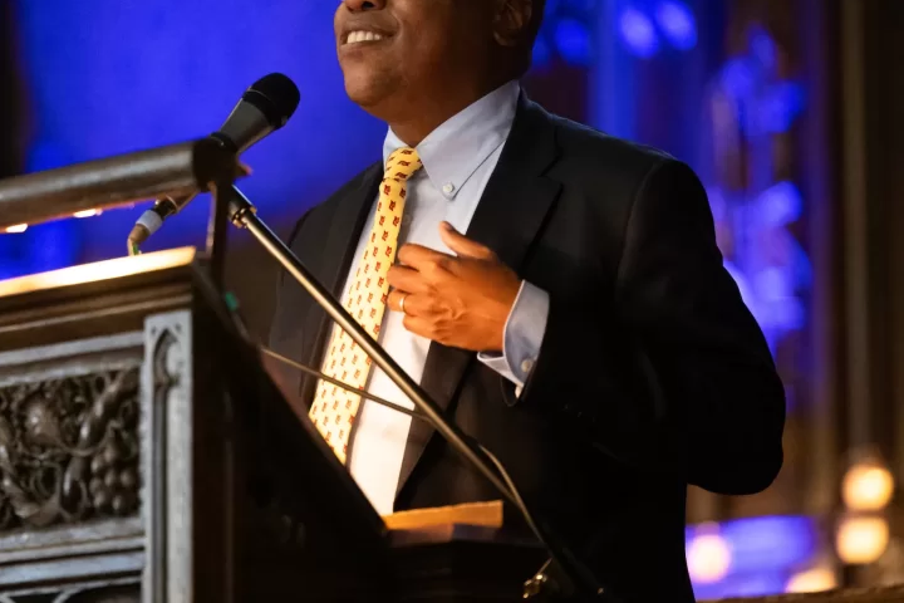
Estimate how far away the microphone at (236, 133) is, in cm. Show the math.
Edges: (126, 248), (293, 81)
Physical size across the view ≈ 25.2 cm
Size in pixels = √((293 − 126)² + (248 − 81)²) = 236 px
Focal length ≈ 2930 px
Depth = focal length × physical size / size in pixels = 2930 × 25.2 / 236 = 312.9 cm
